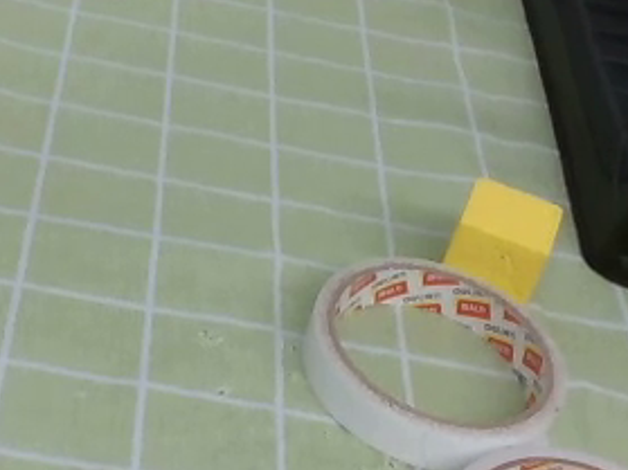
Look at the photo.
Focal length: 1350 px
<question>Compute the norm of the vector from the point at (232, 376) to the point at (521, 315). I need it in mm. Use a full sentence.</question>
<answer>The 3D distance between the point at (232, 376) and the point at (521, 315) comes to 117 millimetres.</answer>
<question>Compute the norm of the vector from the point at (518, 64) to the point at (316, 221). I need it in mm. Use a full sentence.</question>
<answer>The 3D distance between the point at (518, 64) and the point at (316, 221) comes to 208 millimetres.</answer>
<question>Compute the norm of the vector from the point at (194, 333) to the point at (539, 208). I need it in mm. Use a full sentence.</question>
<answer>The 3D distance between the point at (194, 333) and the point at (539, 208) comes to 150 millimetres.</answer>
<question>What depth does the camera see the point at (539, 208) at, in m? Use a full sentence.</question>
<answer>The camera is separated from the point at (539, 208) by 0.551 metres.</answer>
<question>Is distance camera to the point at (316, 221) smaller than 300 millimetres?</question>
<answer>no</answer>
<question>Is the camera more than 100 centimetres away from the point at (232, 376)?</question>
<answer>no</answer>
